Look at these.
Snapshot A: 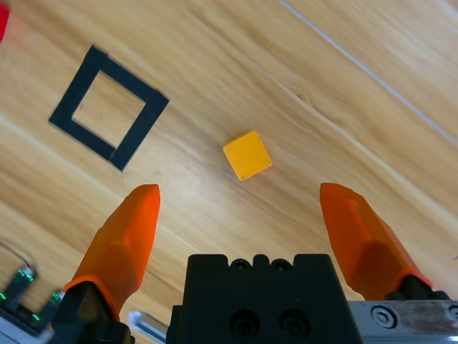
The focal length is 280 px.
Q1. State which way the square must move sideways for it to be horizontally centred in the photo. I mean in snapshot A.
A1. right

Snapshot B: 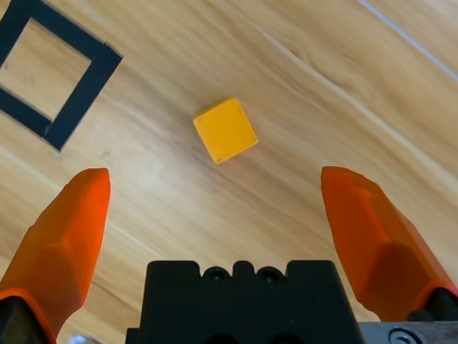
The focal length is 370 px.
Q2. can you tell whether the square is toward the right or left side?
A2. left

